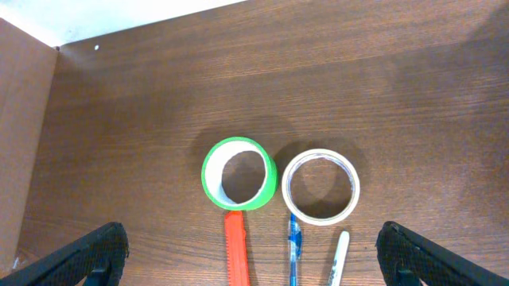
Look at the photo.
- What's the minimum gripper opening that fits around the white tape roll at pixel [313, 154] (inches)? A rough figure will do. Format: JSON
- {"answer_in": 4}
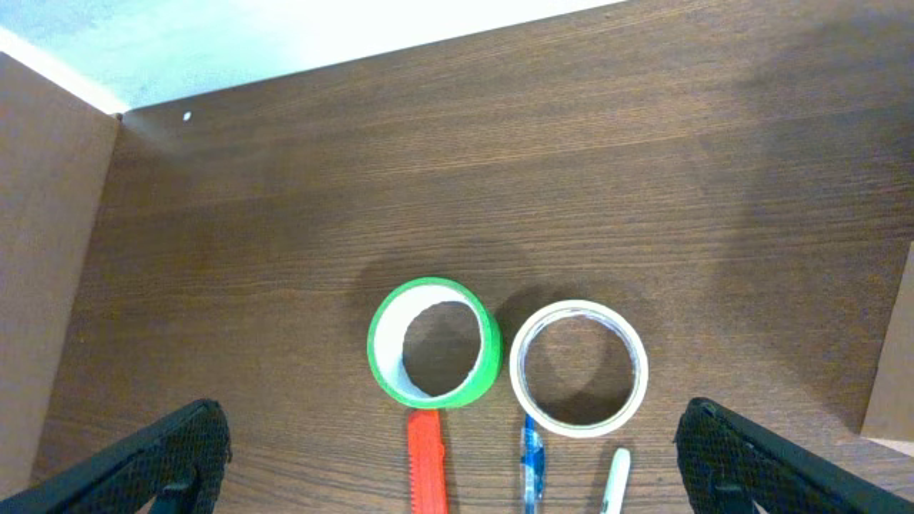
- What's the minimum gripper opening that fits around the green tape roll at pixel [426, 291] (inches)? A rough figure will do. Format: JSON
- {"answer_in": 4}
